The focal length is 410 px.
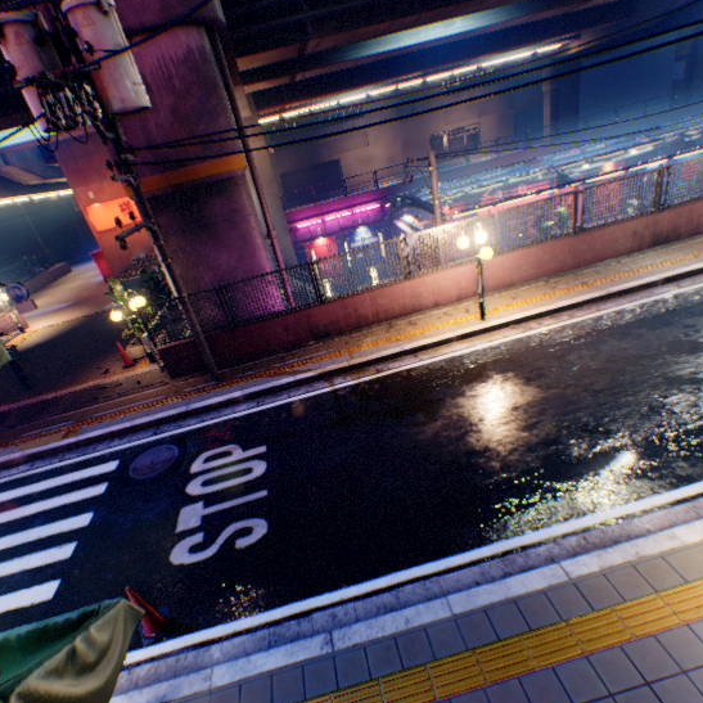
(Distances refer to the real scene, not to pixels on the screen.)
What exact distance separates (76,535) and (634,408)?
10.0 metres

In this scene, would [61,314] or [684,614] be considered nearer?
[684,614]

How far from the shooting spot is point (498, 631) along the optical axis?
4.22 metres

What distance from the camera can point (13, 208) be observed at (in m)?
45.7

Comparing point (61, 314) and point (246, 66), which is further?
point (61, 314)

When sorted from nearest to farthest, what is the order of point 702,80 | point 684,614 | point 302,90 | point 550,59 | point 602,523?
point 684,614 → point 602,523 → point 302,90 → point 550,59 → point 702,80

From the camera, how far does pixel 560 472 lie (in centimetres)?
621

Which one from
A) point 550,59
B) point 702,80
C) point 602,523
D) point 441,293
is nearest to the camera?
point 602,523

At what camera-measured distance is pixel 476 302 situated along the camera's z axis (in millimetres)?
12020

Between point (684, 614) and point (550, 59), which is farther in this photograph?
point (550, 59)

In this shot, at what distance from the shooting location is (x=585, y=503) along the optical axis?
5.65 metres

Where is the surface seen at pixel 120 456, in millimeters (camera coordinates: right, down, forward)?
(-5251, 2402, 9025)

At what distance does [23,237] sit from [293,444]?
182 ft

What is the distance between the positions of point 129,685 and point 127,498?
146 inches

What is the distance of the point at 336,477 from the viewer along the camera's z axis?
706 cm

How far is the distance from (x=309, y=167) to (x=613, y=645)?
5511cm

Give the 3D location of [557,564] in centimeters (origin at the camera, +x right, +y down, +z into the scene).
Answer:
(238, 249, 474)

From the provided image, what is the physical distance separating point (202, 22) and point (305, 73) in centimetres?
1049

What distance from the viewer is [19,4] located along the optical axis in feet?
24.0

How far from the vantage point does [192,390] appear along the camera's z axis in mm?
10818

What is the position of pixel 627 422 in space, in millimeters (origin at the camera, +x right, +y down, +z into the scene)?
(4528, 1182, 6872)

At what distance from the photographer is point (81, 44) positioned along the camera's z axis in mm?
7174

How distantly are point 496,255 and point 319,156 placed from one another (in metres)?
44.3
